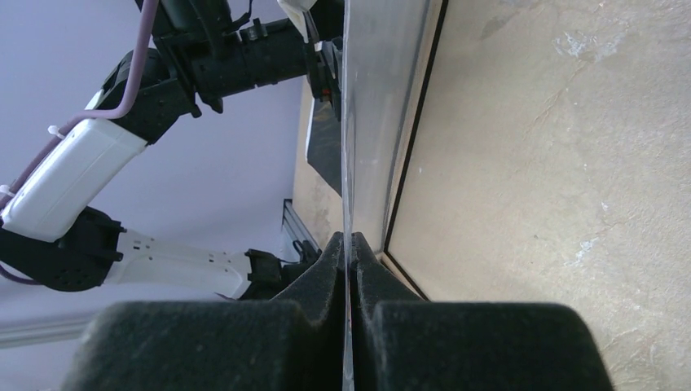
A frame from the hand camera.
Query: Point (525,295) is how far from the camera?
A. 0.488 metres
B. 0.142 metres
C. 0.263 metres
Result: C
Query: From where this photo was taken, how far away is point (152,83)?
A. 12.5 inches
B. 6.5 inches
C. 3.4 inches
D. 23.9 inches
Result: A
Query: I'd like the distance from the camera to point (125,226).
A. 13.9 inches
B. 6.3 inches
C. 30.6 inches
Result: C
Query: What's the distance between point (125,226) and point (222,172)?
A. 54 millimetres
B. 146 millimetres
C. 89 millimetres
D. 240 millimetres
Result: D
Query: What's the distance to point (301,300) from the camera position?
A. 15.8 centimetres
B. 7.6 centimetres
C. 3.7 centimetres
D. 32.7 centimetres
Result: B
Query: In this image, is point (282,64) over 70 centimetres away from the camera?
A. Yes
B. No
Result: B
